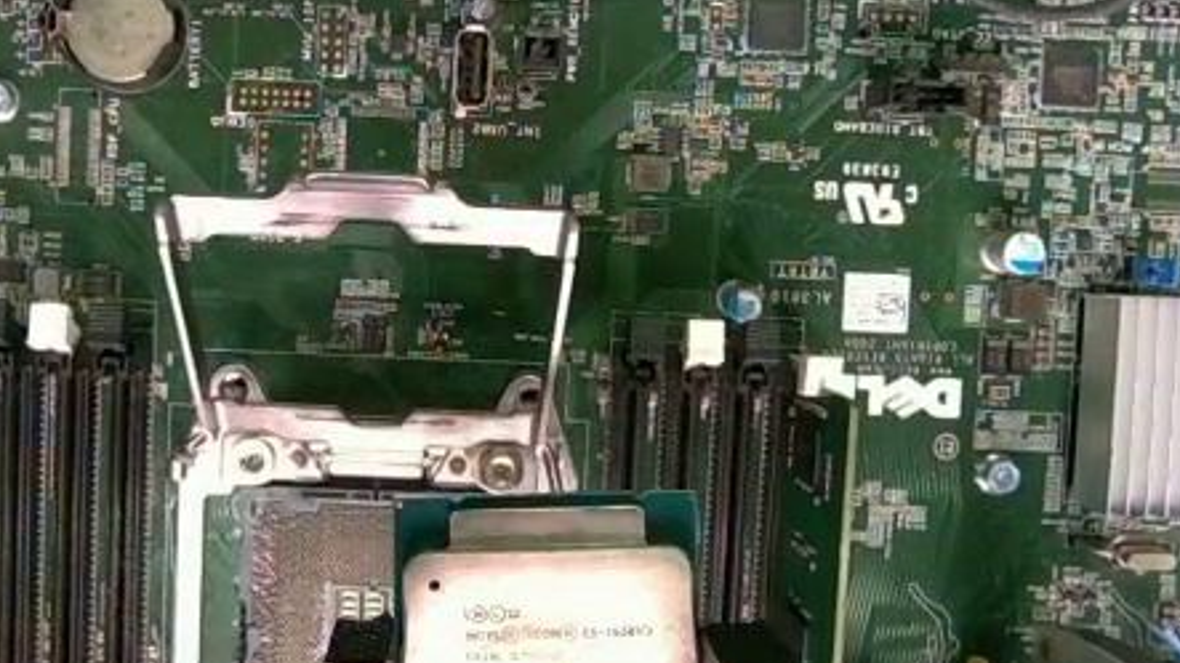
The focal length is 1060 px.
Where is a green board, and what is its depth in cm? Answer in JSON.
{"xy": [680, 86], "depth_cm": 20.1}
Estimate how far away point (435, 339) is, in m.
0.201
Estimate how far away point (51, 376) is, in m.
0.196
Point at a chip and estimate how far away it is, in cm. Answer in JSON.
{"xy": [1069, 86], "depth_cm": 20.2}
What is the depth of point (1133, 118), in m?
0.204
